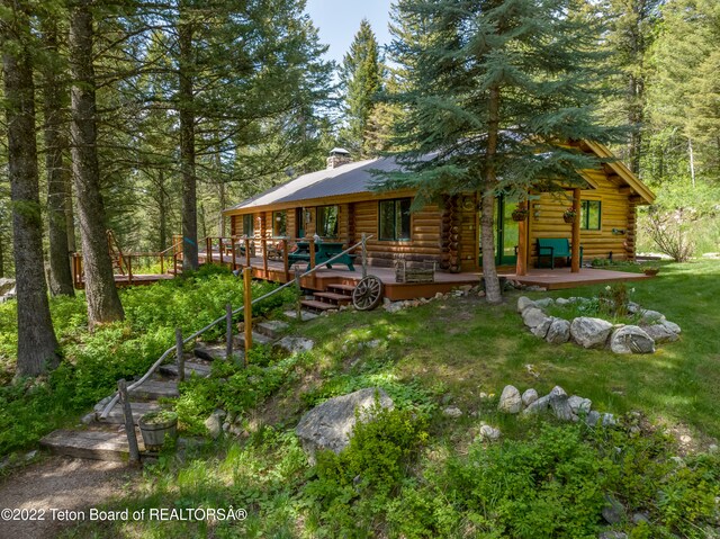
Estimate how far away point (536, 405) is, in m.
4.539
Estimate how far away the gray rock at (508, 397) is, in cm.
466.8
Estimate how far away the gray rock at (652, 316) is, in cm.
596.9
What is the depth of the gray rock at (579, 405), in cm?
442.2
